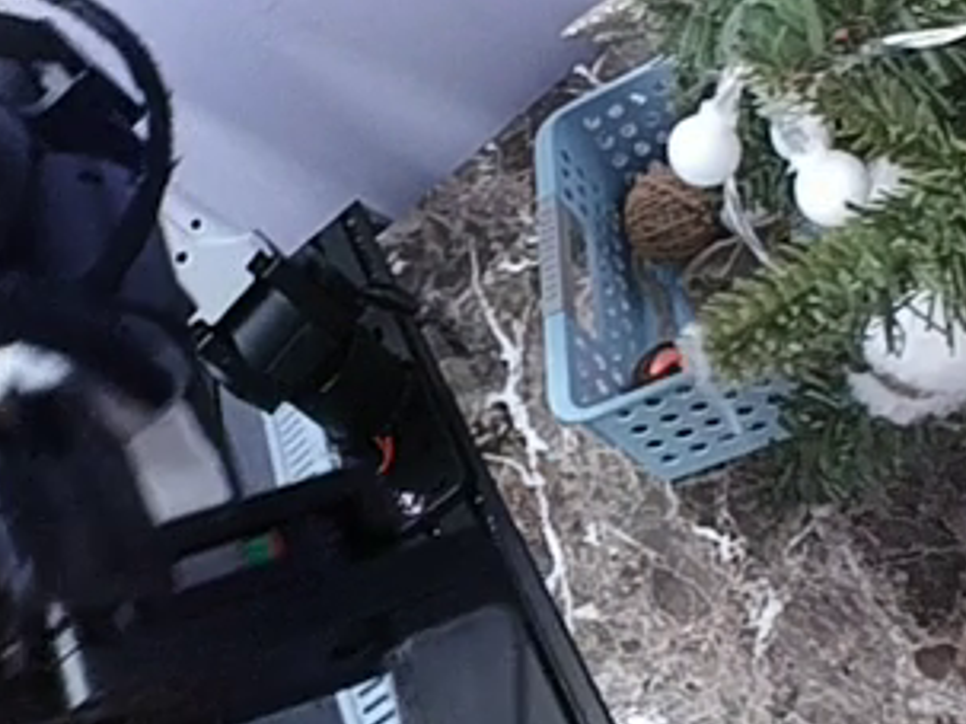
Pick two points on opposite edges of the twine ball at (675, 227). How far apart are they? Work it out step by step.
Actual size ≈ 5.0 cm
Edge pixels: (632, 184), (699, 251)
Size in pixels = sqrt((699 - 632)^2 + (251 - 184)^2) = 95 px
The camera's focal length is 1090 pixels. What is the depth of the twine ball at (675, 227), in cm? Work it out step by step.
Depth = focal length * actual size / size in pixels = 1090 * 5.0 / 95 = 57.4 cm
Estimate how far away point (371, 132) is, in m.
0.801
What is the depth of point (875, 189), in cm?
20.0
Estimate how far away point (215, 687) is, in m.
0.164
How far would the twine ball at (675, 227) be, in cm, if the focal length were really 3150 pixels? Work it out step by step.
Depth = focal length * actual size / size in pixels = 3150 * 5.0 / 95 = 165.8 cm
